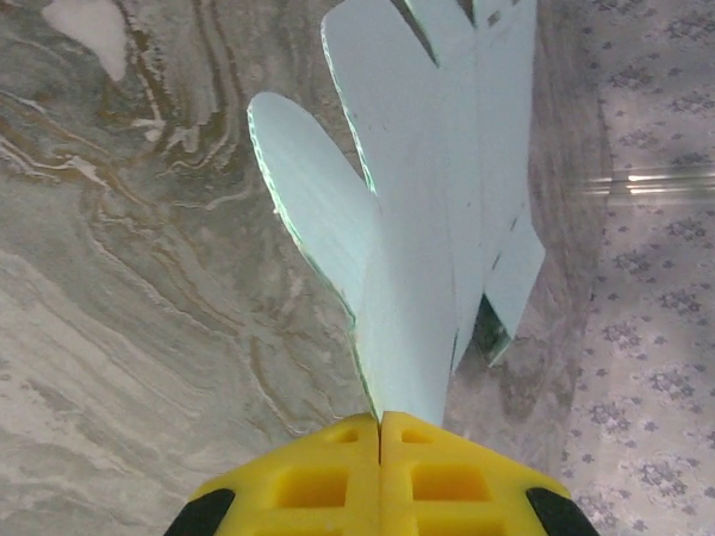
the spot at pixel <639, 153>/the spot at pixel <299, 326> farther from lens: the spot at pixel <639, 153>
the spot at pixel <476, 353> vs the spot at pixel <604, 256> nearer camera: the spot at pixel <476, 353>
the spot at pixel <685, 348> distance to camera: 591 millimeters
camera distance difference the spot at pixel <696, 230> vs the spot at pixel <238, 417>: 486 millimeters
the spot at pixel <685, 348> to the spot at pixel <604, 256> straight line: 176 millimeters
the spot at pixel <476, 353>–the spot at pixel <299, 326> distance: 177 millimeters
